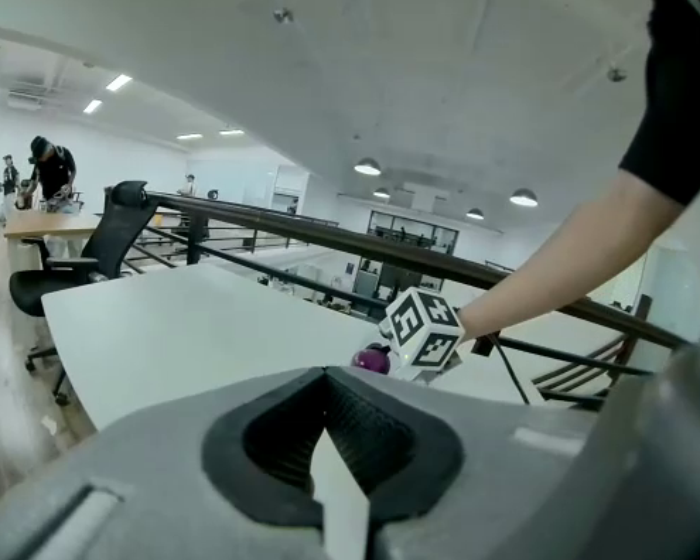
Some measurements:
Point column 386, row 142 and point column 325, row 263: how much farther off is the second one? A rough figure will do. 4.1 metres
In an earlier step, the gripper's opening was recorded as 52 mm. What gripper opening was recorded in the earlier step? 52 mm
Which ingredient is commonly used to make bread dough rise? Yeast
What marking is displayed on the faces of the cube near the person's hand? The faces of the cube bear black-and-white square marker patterns.
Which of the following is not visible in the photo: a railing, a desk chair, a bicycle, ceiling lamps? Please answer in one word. Bicycle
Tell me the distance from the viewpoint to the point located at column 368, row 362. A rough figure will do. 0.3 metres
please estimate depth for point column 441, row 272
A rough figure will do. 0.7 metres
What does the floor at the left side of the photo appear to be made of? The floor appears to be made of wood or a wood-like laminate.
